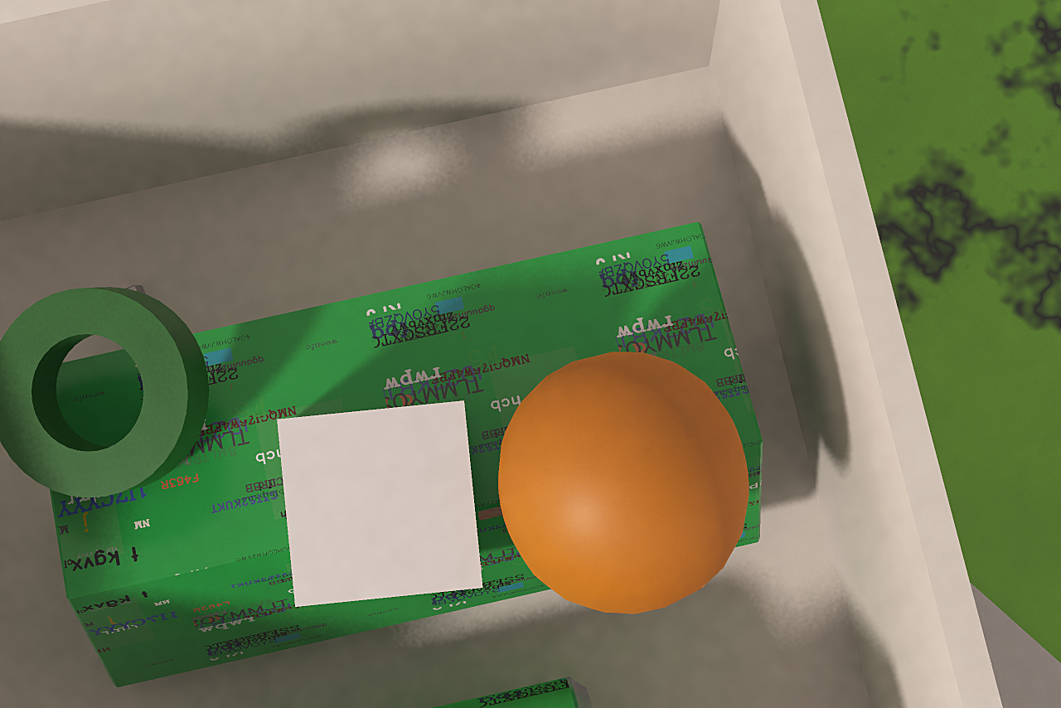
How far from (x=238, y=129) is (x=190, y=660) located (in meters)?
0.16

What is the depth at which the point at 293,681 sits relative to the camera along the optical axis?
2.905 ft

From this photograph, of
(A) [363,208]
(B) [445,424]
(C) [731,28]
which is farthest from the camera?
(A) [363,208]

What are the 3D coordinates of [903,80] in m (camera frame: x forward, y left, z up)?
(0.931, -0.119, 0.087)

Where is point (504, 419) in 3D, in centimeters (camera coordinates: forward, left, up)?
(81.8, 0.7, -1.8)

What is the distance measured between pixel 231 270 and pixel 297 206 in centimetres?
2.9

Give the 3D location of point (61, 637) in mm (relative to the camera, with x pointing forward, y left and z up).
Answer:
(889, 142, -86)

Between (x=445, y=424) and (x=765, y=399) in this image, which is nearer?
(x=445, y=424)

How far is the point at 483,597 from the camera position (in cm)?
86.5

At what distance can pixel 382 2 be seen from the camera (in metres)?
0.81

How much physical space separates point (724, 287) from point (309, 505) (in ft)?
0.64

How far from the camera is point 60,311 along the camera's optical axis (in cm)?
79.6

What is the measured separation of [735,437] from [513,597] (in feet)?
0.42

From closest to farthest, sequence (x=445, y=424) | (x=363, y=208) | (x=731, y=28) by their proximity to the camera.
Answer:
(x=445, y=424) < (x=731, y=28) < (x=363, y=208)

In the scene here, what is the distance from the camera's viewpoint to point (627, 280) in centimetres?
83.5

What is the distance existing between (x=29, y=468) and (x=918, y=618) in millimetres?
244

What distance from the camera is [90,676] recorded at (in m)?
0.89

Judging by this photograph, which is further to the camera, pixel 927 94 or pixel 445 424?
pixel 927 94

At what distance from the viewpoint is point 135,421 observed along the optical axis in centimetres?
82.4

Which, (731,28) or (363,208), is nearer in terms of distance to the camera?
(731,28)

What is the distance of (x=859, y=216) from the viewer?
2.440ft

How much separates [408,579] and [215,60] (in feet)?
0.53

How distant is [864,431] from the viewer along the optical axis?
2.541ft
